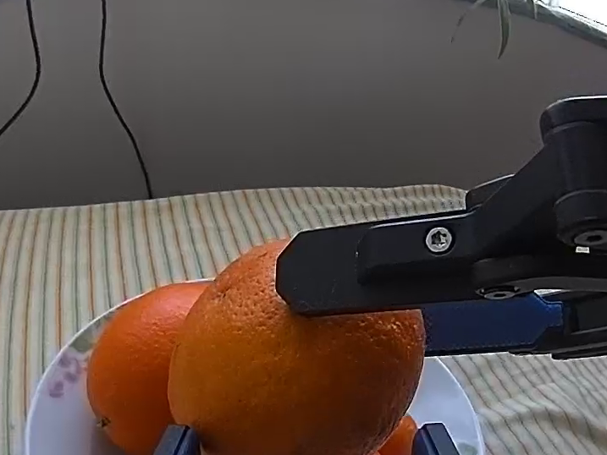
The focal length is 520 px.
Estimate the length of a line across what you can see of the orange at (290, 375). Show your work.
Actual span ≈ 5.3 cm
Endpoints: (186, 321), (392, 429)
Span in the image = √((392 − 186)² + (429 − 321)²) = 233 px
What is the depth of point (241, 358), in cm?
10.8
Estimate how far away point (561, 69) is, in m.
0.57
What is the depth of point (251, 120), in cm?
49.6
